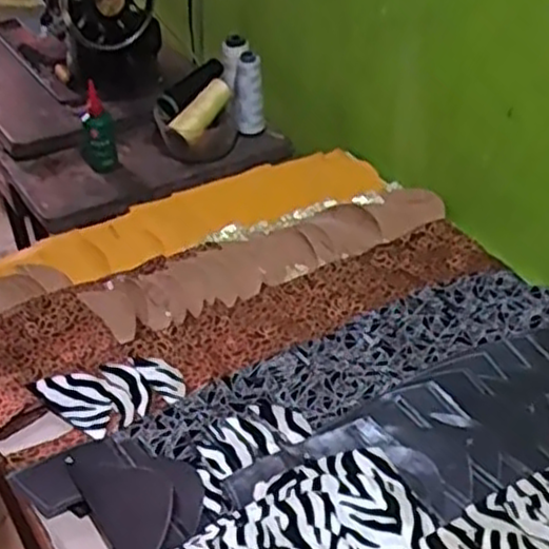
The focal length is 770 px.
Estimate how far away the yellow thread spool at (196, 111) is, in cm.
109.0
